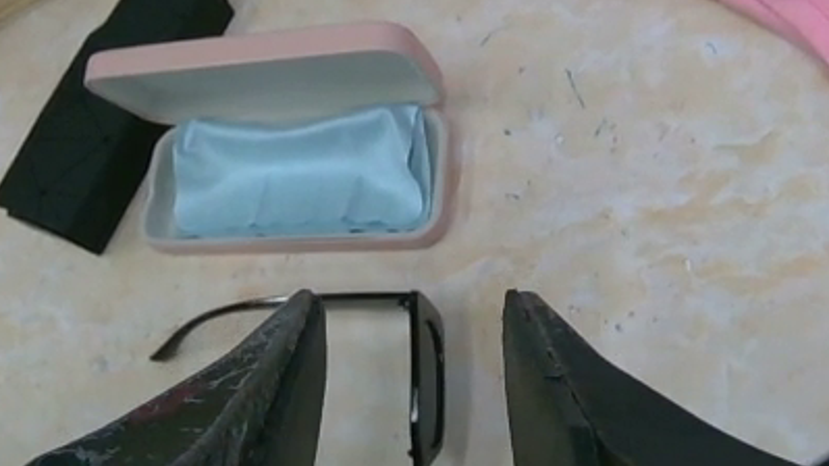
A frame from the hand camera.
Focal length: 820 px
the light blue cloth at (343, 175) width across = 5.4cm
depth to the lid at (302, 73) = 36.0cm
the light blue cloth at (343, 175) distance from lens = 40.4cm
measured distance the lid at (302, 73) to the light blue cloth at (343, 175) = 6.4cm
